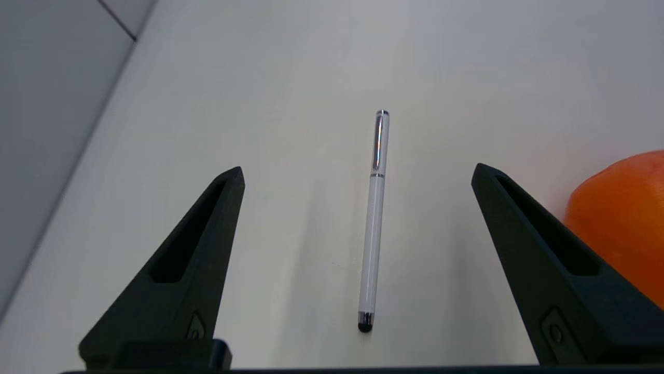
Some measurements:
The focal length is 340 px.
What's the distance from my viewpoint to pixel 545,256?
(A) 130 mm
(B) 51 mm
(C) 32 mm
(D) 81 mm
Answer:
D
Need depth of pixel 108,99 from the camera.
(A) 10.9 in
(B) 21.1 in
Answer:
A
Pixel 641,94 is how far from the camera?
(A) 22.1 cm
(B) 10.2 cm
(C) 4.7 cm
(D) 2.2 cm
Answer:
A
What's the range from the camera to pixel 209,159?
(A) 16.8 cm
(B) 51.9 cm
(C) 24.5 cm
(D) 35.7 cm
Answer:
C
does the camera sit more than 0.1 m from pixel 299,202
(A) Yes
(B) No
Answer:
A
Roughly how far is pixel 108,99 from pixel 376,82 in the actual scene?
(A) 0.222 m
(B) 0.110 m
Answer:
A
